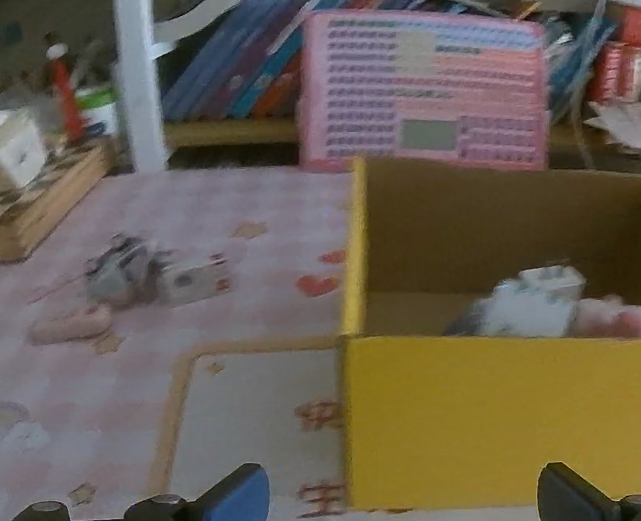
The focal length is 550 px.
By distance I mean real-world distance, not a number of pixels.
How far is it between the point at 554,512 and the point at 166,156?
72.0 centimetres

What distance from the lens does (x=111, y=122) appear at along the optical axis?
0.766 meters

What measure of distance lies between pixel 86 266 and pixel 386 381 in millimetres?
310

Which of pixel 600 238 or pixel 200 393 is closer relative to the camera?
pixel 200 393

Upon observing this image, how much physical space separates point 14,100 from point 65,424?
0.594 meters

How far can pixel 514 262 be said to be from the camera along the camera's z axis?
418mm

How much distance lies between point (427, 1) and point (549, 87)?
8.45 inches

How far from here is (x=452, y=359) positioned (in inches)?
8.19

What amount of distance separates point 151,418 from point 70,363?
0.327 feet

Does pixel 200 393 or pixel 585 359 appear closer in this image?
pixel 585 359

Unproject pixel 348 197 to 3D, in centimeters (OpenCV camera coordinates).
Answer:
(3.0, -7.2, 61.7)

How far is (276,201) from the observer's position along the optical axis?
61.3cm

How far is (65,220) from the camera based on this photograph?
61.3 cm

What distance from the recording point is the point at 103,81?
2.721 feet

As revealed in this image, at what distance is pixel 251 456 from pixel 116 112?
63.1cm

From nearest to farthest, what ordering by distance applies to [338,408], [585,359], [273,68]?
1. [585,359]
2. [338,408]
3. [273,68]

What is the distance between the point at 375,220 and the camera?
0.410m

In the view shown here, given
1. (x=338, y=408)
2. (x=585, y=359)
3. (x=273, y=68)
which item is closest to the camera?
(x=585, y=359)

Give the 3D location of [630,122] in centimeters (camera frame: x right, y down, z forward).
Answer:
(39.8, -19.8, 62.5)

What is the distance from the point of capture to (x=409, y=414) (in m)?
0.225

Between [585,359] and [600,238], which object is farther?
[600,238]

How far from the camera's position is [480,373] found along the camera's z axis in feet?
0.692

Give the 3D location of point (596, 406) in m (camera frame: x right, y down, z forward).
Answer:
(0.123, 0.063, 0.216)
